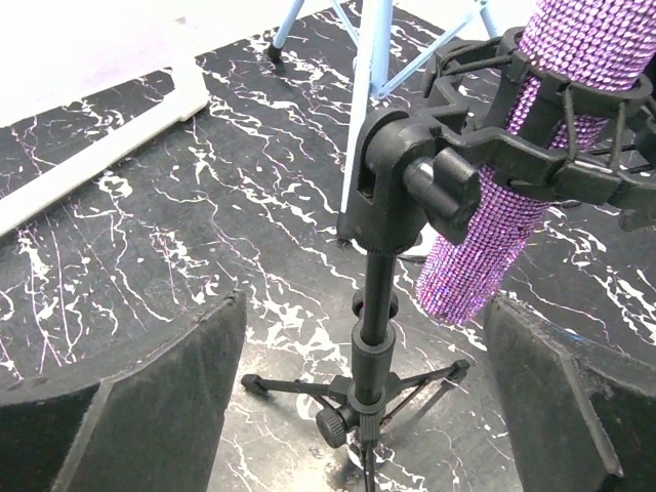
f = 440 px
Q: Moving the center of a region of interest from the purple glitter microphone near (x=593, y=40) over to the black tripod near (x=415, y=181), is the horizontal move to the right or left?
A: left
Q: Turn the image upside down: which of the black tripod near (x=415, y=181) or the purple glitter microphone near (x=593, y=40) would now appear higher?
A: the black tripod
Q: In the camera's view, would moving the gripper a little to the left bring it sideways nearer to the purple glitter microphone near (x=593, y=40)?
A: no
